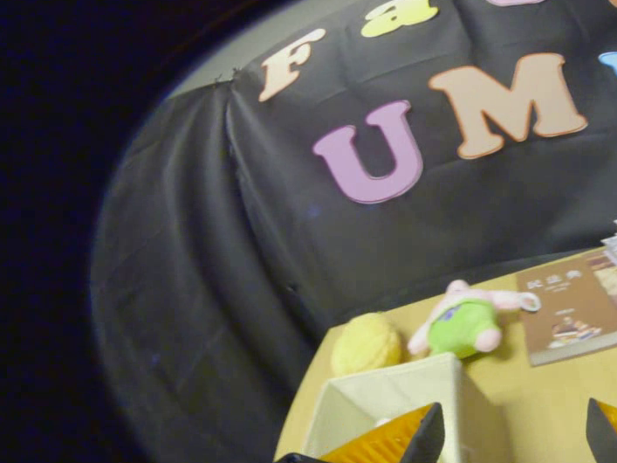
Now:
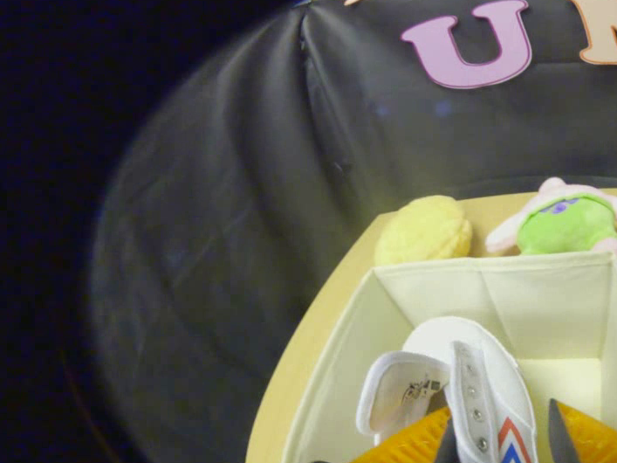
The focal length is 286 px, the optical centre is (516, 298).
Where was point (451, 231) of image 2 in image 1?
[381, 344]
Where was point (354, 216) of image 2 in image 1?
[311, 331]
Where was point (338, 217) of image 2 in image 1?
[298, 334]
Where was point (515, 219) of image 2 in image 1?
[424, 327]
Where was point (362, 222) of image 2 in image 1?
[318, 336]
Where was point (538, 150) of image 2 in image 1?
[447, 250]
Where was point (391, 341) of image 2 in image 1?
[353, 424]
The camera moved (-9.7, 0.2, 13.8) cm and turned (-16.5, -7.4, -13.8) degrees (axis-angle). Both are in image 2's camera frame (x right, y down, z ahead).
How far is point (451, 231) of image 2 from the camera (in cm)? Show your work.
In image 1: (381, 344)
Lens distortion: too large to triangulate
Depth by eye ≈ 40.6 cm
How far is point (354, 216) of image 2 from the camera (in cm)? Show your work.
In image 1: (311, 331)
Lens distortion: too large to triangulate
Depth by eye ≈ 78.3 cm
